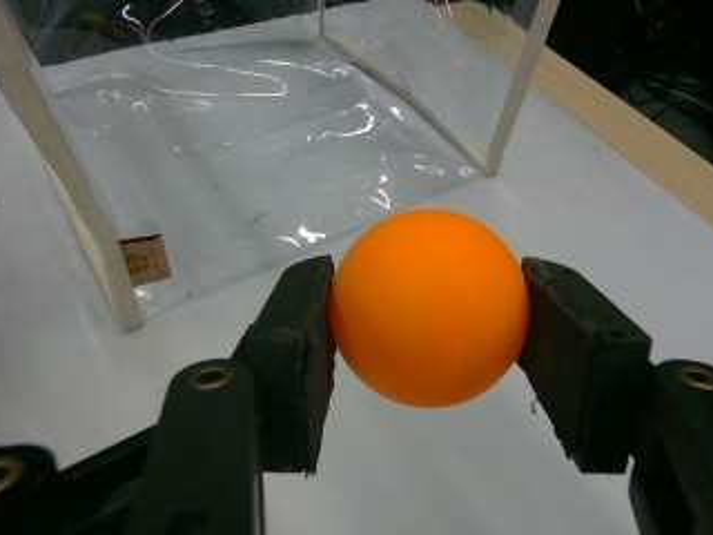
In terms of depth, which comes first from the camera: point (524, 67) or the orange ball at (428, 306)?
the orange ball at (428, 306)

Please determine whether point (1, 362) is closer to the camera than point (698, 284).
yes

Estimate the distance between the camera and point (564, 237).
approx. 303 mm

For this image, determine the depth of point (105, 498).
approx. 64 mm

